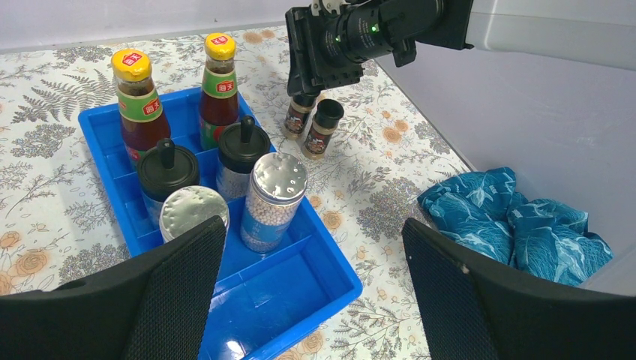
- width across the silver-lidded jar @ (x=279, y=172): 5.4 cm
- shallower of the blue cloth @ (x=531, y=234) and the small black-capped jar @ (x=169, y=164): the small black-capped jar
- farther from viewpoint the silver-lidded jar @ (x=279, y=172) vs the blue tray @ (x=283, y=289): the blue tray
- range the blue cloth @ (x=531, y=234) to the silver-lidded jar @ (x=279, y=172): 40.3 cm
